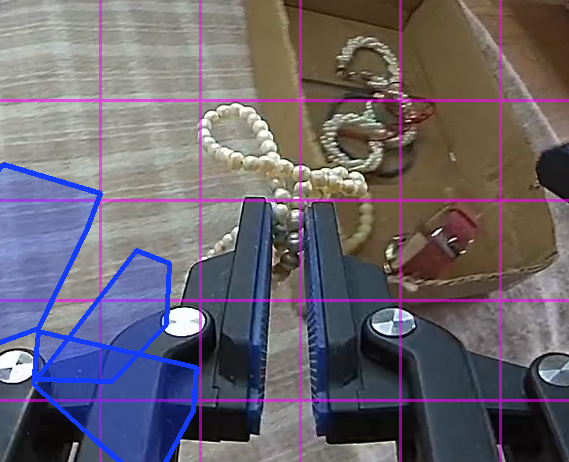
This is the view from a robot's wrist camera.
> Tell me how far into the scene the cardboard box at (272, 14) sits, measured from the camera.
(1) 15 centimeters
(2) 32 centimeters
2
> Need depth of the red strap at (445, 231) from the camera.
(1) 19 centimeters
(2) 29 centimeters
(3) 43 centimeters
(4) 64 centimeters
2
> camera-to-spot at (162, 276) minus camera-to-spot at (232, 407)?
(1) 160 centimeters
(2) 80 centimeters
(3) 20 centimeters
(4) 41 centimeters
3
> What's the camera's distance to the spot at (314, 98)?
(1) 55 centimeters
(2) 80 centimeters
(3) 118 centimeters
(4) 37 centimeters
4
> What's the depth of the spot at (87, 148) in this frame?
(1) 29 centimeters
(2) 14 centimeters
1
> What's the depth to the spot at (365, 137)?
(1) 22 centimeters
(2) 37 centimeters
2
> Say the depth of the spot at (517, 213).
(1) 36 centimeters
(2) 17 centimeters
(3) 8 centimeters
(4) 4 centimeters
1
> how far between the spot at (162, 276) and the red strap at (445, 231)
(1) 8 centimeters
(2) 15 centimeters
2
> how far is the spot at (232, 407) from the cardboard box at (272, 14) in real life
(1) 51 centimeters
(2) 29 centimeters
2
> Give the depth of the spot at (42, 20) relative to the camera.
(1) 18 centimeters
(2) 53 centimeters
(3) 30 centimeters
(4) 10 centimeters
3
